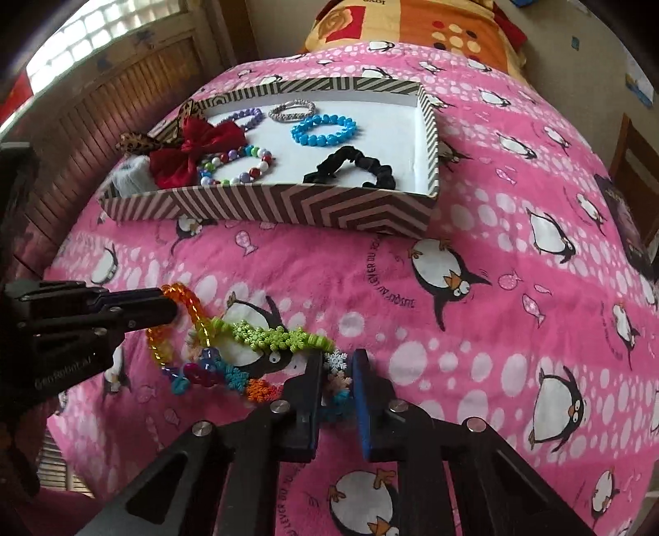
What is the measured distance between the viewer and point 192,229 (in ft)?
0.585

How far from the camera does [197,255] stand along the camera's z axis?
0.164 meters

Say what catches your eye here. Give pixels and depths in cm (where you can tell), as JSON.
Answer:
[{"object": "wooden headboard", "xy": [103, 123]}, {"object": "striped box", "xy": [288, 202], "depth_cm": 14.2}, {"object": "snowflake bracelet", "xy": [280, 339]}, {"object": "yellow-orange pillow", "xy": [412, 29]}, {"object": "orange-yellow bead bracelet", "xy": [193, 309]}]

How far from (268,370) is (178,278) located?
0.098 metres

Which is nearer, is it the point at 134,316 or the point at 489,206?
the point at 134,316

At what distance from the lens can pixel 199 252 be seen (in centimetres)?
16.5

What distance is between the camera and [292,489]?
95 millimetres

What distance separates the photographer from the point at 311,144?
205 millimetres

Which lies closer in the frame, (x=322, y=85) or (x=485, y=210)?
(x=485, y=210)

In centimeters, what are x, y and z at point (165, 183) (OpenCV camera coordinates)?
(-15.7, -10.3, 18.7)

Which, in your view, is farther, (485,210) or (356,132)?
(356,132)

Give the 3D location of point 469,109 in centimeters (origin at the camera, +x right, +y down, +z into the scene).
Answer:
(18.6, -24.7, 23.9)

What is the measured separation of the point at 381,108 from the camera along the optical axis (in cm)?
23.8

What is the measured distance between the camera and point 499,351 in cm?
11.3

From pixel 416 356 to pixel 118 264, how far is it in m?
0.256

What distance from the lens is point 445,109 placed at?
240 mm

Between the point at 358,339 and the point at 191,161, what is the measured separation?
223mm

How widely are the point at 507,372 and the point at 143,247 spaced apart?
282 mm
